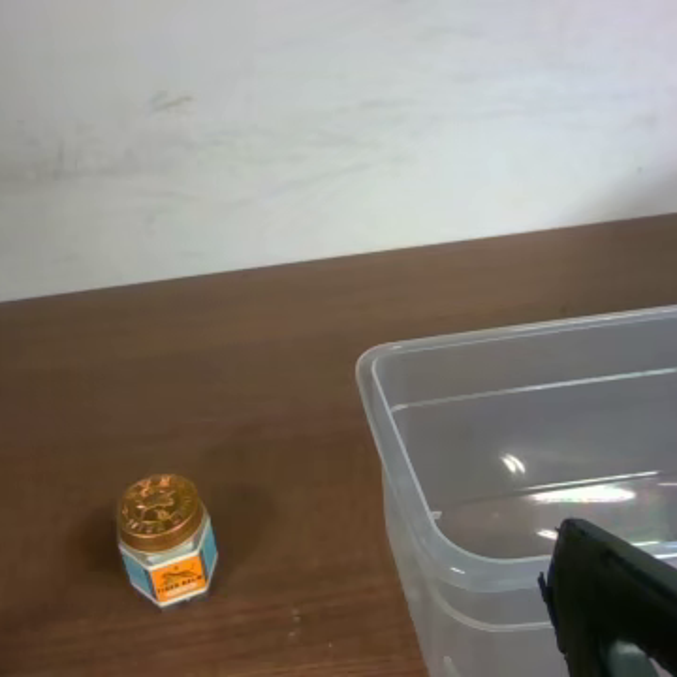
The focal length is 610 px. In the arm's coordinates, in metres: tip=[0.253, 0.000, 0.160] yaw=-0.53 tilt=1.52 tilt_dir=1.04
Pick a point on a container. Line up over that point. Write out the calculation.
Container: at (657, 422)
Where the gripper would land: below the image
Offset right in the image ≈ 0.204 m
Offset up in the image ≈ 0.201 m
Image right, in the arm's axes = (cos(yaw), sin(yaw)) = (cos(-0.53), sin(-0.53)) = (0.863, -0.506)
Image up, in the arm's axes = (-sin(yaw), cos(yaw)) = (0.506, 0.863)
Move = offset right * image right + offset up * image up = 0.204 * (0.863, -0.506) + 0.201 * (0.506, 0.863) = (0.278, 0.070) m
Goal = tip + move = (0.253, 0.000) + (0.278, 0.070) = (0.531, 0.070) m
Length of the move = sqrt(0.278^2 + 0.070^2) = 0.287 m
Already lined up (within 0.02 m)? 0.287 >= 0.02, so no
